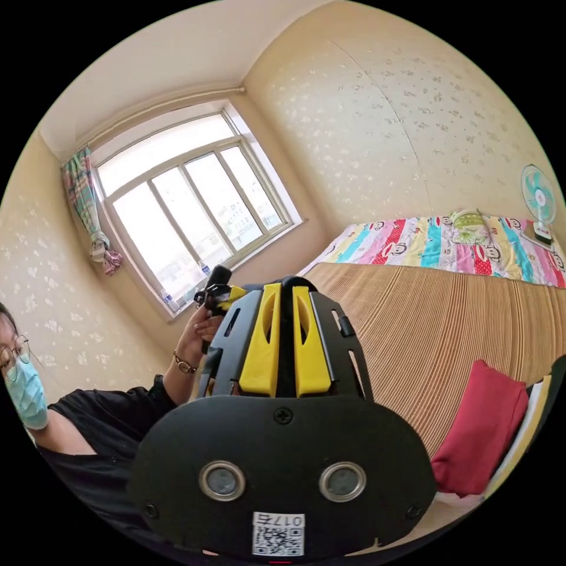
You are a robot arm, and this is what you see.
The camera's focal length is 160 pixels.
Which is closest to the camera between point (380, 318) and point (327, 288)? Point (380, 318)
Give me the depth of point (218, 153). Approx. 5.3 ft
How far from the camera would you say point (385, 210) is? Approx. 4.9 ft
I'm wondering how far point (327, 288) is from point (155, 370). Approx. 5.1 ft
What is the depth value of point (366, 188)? Approx. 4.9 ft
